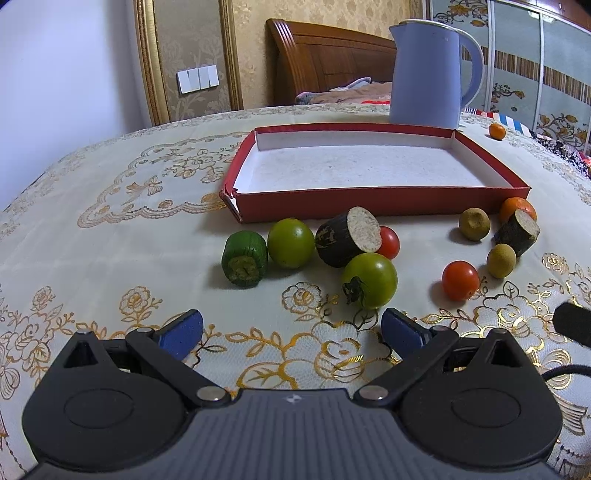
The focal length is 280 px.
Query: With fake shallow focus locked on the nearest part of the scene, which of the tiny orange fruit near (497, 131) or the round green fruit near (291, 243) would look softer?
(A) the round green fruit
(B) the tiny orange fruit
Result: (B) the tiny orange fruit
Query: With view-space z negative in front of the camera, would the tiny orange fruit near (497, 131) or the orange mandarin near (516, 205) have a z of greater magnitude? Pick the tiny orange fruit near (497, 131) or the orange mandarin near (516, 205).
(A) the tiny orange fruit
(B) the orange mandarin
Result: (A) the tiny orange fruit
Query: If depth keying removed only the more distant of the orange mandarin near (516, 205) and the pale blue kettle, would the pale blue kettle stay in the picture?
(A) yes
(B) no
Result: (B) no
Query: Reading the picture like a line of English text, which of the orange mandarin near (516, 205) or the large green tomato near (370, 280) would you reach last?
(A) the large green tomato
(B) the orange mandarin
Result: (B) the orange mandarin
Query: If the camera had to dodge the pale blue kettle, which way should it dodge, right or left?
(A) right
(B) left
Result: (B) left
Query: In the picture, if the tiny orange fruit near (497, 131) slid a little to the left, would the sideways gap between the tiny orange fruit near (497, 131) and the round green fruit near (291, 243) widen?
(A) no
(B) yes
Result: (A) no
